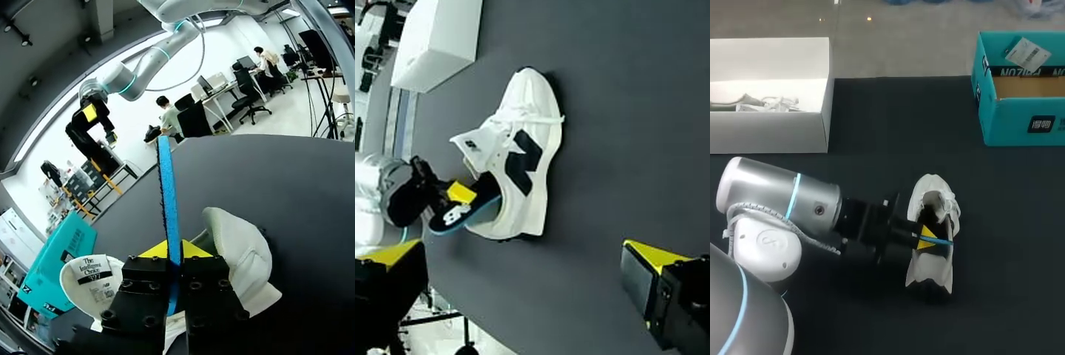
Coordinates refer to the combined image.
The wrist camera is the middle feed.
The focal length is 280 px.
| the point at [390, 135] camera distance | 1354 mm |
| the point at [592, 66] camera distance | 391 mm |
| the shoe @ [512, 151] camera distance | 404 mm |
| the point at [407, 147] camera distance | 1077 mm |
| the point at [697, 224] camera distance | 274 mm |
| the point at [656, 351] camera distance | 289 mm |
